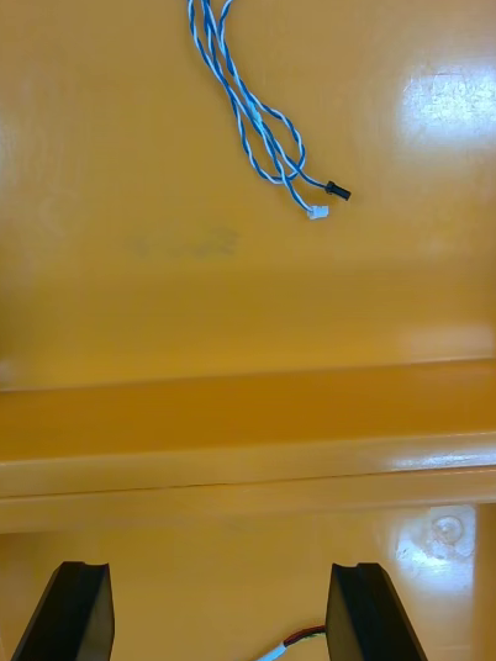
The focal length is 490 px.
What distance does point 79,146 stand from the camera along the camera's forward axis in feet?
0.688

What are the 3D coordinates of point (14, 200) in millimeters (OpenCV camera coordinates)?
(-105, -59, 214)

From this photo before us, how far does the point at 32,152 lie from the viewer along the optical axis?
209 mm

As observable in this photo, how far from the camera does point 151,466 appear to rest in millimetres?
179

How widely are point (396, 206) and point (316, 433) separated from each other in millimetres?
110

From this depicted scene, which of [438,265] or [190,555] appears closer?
[438,265]

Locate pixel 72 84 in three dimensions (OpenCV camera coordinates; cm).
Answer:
(-7.5, -10.4, 20.4)

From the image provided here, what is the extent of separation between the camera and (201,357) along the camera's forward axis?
0.236m

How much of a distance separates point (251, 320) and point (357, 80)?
112 mm

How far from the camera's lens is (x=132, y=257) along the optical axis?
223 millimetres

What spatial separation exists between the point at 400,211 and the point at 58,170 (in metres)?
0.153

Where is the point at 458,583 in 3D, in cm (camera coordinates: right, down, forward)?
(11.9, 14.3, 27.6)

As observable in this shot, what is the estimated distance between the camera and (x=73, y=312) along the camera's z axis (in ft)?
0.748

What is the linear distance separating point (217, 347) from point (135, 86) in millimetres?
120

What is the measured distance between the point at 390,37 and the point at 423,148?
4.7 centimetres

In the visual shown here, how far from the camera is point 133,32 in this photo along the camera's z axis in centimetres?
20.0

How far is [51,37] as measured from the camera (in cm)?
19.9

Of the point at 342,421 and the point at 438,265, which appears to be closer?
the point at 342,421

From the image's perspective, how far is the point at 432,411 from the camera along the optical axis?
0.648 ft

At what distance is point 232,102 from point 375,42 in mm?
64

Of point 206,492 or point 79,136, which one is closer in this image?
point 206,492

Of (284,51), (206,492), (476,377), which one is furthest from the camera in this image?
(476,377)

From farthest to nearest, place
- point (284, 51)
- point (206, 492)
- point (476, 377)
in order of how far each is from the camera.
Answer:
point (476, 377), point (284, 51), point (206, 492)
